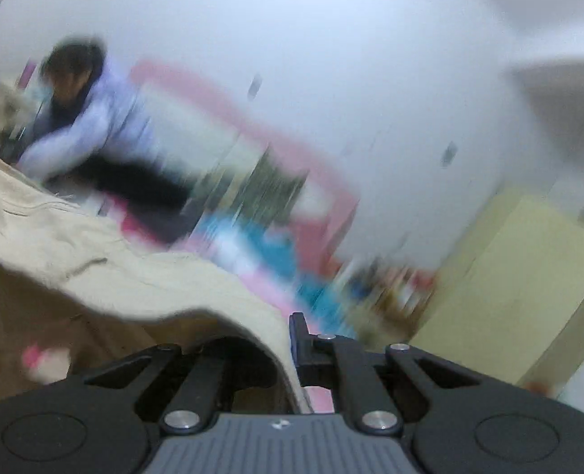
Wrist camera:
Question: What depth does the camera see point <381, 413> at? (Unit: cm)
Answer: 5.9 cm

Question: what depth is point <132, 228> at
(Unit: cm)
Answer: 112.6 cm

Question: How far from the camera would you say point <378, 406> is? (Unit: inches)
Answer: 2.4 in

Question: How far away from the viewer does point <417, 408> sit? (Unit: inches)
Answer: 2.6 in

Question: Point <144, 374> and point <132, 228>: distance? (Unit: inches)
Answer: 46.8 in

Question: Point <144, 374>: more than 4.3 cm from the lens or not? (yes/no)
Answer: yes

